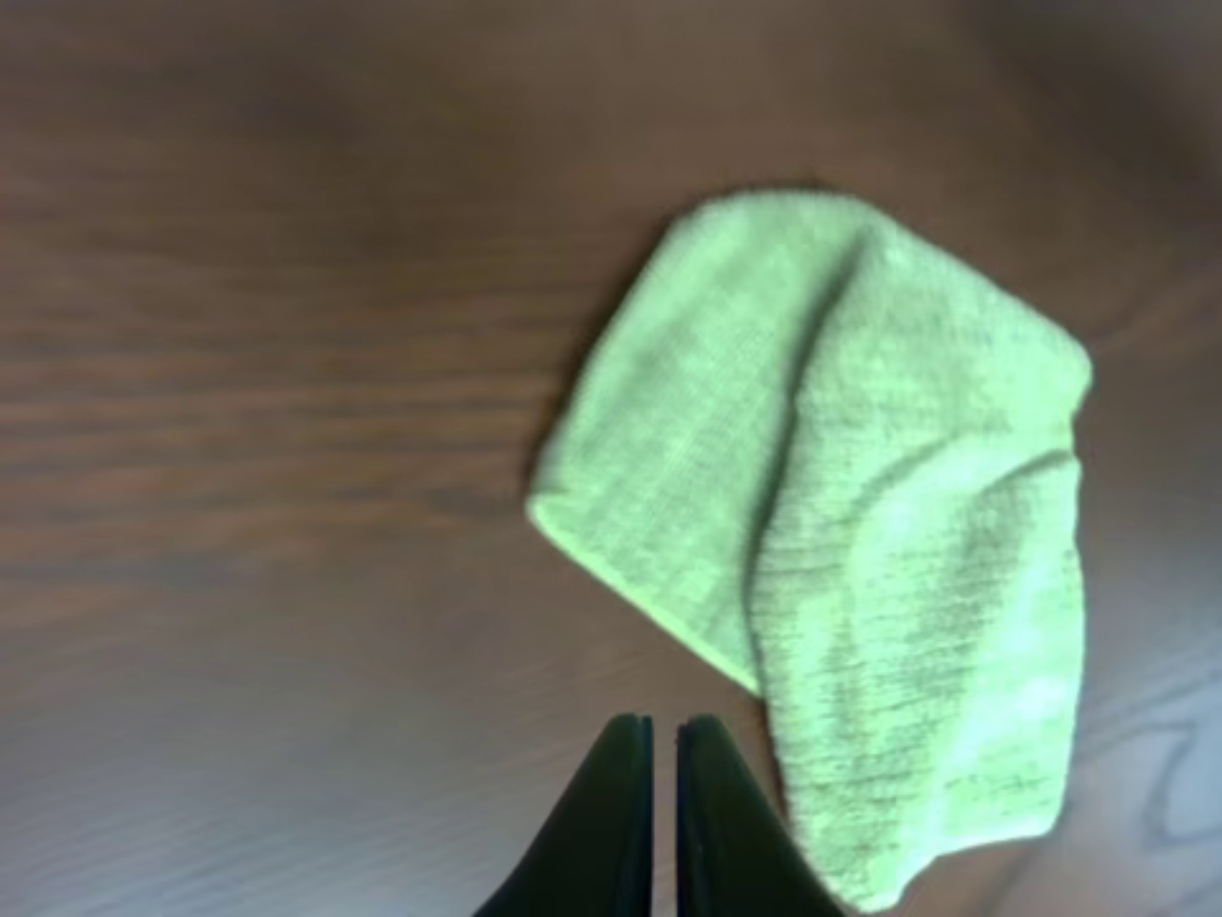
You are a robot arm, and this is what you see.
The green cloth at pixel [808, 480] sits 0.30 m from the camera.
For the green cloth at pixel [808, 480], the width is 0.27 m.
